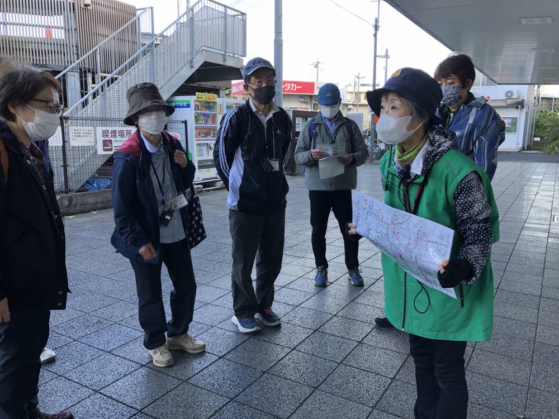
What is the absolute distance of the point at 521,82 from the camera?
17.5 m

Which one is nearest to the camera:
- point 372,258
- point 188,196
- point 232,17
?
point 188,196

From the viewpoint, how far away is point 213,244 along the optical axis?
253 inches

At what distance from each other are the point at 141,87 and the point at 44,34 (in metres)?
11.9

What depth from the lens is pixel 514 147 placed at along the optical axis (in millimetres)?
33562

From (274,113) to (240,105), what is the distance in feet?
0.95

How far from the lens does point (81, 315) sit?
3.93 meters

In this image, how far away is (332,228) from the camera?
750cm

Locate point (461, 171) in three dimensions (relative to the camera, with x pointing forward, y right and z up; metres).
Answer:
(1.82, 0.74, 0.16)

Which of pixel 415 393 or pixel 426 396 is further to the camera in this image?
pixel 415 393

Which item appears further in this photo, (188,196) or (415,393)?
(188,196)

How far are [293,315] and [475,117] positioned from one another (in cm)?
219

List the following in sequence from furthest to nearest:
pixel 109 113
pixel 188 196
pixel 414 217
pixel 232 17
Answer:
pixel 232 17 > pixel 109 113 > pixel 188 196 > pixel 414 217

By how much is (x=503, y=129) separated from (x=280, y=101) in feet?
29.5

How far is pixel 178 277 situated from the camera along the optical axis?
324 centimetres

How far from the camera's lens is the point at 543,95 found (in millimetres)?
48344

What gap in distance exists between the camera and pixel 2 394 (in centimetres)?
203

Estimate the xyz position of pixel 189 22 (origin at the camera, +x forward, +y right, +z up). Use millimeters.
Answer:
(12383, -2511, 5216)

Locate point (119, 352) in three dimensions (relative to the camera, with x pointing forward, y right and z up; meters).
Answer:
(3.28, -1.17, -1.06)

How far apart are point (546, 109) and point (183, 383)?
181ft

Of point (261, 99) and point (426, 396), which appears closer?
point (426, 396)

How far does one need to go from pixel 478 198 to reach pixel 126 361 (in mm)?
2589

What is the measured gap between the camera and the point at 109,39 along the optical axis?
484 inches
